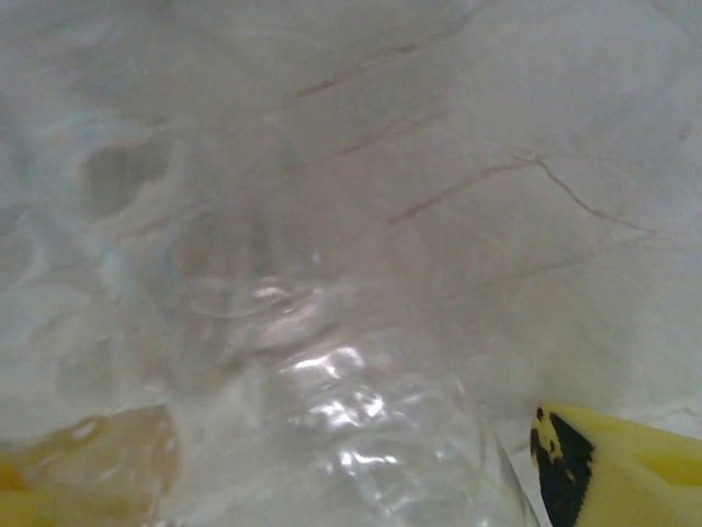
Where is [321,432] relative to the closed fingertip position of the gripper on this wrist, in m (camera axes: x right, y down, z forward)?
(-0.007, 0.003, 0.006)

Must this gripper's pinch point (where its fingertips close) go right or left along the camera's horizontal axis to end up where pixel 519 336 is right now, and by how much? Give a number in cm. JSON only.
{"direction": "right", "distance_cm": 3.4}

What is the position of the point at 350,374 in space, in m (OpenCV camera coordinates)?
(0.001, 0.024, 0.094)

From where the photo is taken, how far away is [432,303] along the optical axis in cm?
8.6

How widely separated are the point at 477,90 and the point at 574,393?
0.068 metres

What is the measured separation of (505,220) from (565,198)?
1.1 centimetres

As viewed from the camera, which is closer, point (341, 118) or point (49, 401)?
point (341, 118)

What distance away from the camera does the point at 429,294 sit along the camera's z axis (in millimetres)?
86

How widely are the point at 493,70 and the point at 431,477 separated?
0.087 metres

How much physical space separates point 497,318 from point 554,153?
0.034m

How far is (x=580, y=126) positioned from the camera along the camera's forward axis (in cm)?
7.2

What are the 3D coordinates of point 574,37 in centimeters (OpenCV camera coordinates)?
(3.5, -3.5, 6.6)

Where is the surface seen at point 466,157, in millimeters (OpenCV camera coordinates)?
(21, -19, 74)

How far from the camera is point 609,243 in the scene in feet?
0.262

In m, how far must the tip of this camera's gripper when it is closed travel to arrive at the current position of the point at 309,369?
0.016

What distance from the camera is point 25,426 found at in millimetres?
105

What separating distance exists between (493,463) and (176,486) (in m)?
0.078

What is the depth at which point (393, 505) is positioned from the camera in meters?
0.104

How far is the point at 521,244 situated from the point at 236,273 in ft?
0.181

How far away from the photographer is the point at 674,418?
3.80 inches

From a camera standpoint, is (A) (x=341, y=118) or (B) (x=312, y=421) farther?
(B) (x=312, y=421)

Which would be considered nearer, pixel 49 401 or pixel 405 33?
pixel 405 33

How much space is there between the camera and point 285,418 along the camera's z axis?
0.098m

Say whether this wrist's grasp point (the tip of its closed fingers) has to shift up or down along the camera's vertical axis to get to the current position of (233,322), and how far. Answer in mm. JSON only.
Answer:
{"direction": "up", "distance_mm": 23}

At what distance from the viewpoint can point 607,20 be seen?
65mm
